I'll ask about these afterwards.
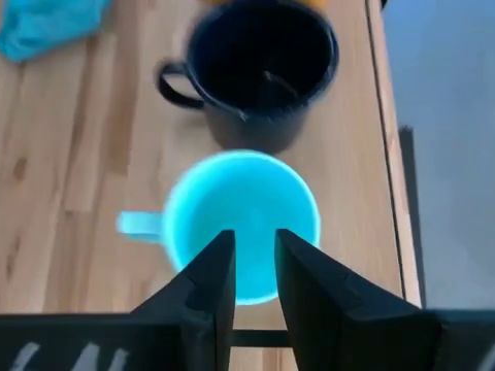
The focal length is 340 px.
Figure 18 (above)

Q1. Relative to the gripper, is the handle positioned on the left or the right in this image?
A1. left

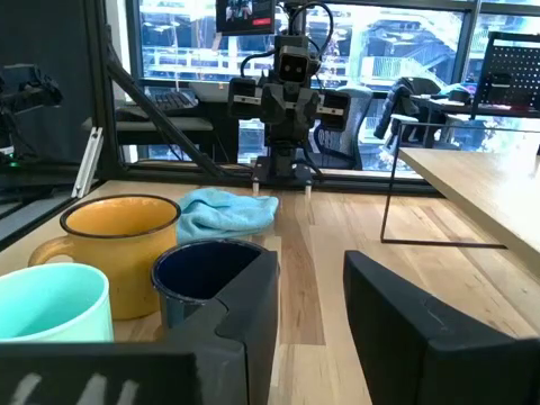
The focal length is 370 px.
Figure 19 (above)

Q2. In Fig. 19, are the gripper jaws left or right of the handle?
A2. right

